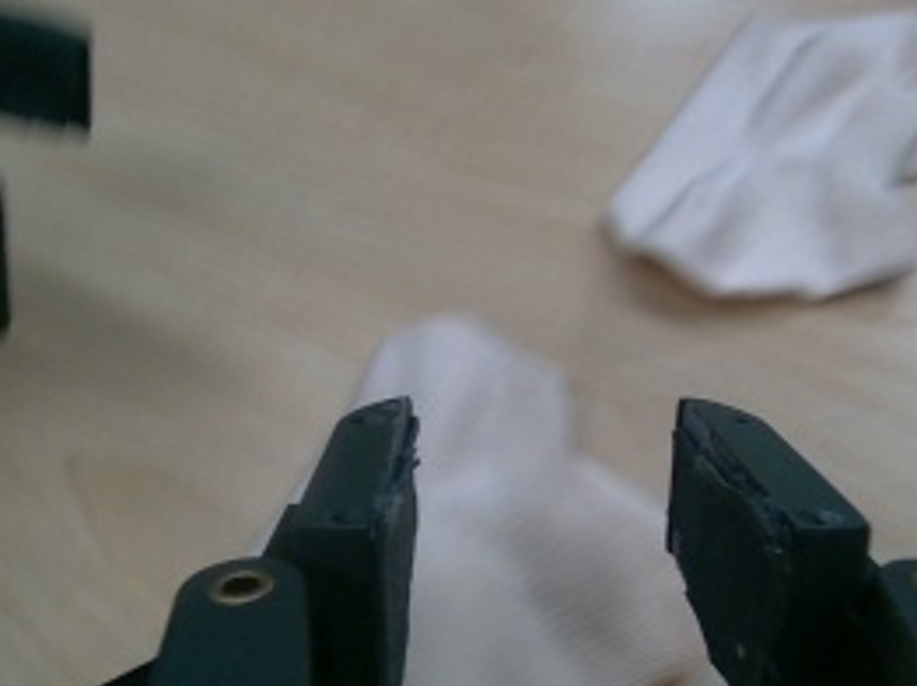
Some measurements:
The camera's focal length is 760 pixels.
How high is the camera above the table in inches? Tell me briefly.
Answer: The camera is at 5.3 inches.
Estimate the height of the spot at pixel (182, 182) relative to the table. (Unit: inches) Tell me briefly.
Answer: Its height is 0.0 inches.
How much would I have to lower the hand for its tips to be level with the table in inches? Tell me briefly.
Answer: The tips are 1.6 inches up.
